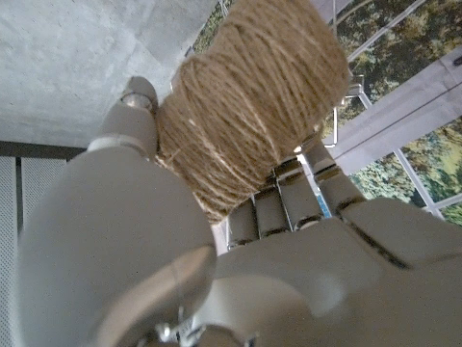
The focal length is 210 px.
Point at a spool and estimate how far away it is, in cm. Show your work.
Position in the image: (255, 92)
Endpoints: (202, 52), (294, 147)
Size in the image = √((294 - 202)² + (147 - 52)²) = 132 px
Actual size ≈ 5.5 cm
Depth = focal length · actual size / size in the image = 210 · 5.5 / 132 = 8.8 cm
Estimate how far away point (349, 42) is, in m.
0.499
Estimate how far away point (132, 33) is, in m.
0.861
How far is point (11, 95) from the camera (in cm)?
89.4
